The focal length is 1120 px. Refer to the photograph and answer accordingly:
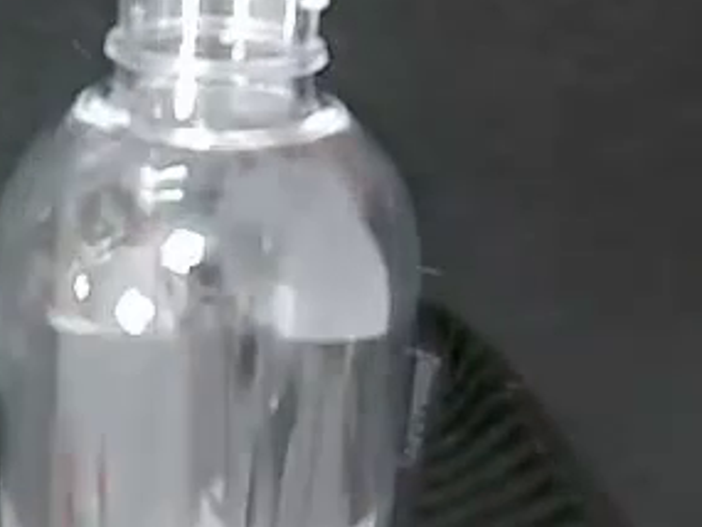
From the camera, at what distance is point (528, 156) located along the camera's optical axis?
7.34 inches

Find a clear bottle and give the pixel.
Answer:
(203, 245)

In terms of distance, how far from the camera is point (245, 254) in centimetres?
10.3

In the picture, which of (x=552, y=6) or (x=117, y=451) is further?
(x=552, y=6)

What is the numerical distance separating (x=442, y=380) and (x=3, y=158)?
0.086 meters

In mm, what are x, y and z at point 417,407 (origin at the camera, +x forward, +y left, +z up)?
(119, -7, -15)

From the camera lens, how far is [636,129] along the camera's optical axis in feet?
0.616

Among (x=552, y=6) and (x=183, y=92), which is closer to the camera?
(x=183, y=92)

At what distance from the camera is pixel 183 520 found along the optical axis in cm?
10.5

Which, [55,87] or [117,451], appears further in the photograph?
[55,87]

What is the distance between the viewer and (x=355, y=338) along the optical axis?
0.108 m

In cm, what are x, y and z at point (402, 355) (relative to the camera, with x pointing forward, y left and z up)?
(11.5, -0.5, -0.9)

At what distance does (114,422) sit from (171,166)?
0.025 m

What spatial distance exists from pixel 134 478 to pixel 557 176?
107mm

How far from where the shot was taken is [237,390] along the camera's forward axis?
4.08 inches

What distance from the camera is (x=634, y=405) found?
21.2 cm

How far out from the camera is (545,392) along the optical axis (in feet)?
0.681
